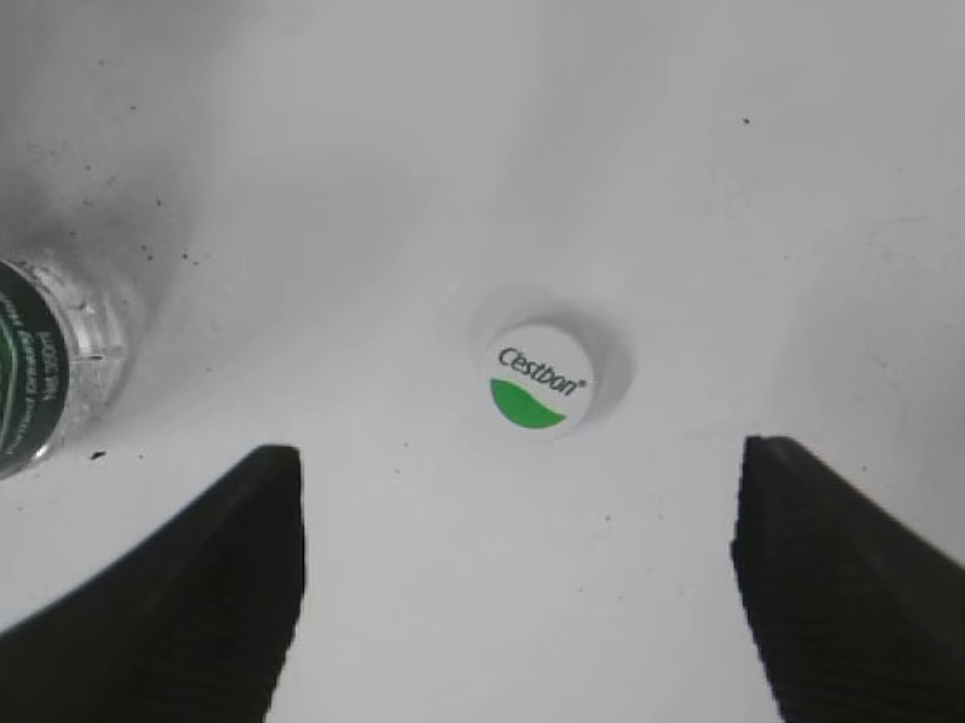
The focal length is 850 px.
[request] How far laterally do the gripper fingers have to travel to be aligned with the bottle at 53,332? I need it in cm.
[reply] Left by 11.1 cm.
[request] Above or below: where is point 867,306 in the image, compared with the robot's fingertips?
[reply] Above.
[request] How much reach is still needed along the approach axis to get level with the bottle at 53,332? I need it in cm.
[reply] 9.1 cm.
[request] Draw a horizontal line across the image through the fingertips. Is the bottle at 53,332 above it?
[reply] Yes.
